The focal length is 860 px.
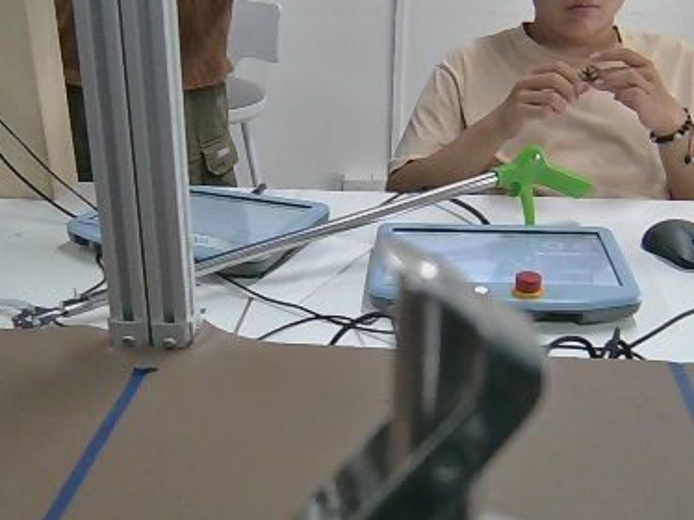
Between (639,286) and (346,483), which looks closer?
(346,483)

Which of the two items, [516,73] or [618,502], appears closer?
[618,502]

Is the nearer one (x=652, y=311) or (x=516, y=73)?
(x=652, y=311)

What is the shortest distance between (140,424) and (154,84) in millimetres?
228

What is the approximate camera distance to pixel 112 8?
1.847 feet

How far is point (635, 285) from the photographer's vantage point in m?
0.950

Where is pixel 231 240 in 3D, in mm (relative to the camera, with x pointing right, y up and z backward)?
(-145, 24, -1076)

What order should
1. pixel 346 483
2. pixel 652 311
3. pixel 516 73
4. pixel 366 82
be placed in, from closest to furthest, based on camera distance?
1. pixel 346 483
2. pixel 652 311
3. pixel 516 73
4. pixel 366 82

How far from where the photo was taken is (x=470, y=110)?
1489 mm

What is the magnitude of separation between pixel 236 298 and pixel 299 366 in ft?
1.183

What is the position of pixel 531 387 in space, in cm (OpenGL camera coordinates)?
(3.7, -2.6, -17.3)

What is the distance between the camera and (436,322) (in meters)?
0.176

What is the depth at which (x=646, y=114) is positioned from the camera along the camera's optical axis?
1313 millimetres

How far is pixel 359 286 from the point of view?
1023 millimetres

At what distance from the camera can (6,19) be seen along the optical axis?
1223mm

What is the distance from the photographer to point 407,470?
0.609 ft

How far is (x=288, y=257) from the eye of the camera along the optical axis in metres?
1.107

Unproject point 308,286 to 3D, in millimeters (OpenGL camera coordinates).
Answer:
(-45, -32, -1023)

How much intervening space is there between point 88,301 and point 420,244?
0.405 metres

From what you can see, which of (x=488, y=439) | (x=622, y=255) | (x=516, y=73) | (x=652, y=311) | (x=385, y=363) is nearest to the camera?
(x=488, y=439)

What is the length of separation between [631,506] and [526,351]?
375mm

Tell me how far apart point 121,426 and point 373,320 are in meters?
0.405

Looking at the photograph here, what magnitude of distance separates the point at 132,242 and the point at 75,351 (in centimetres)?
10.6
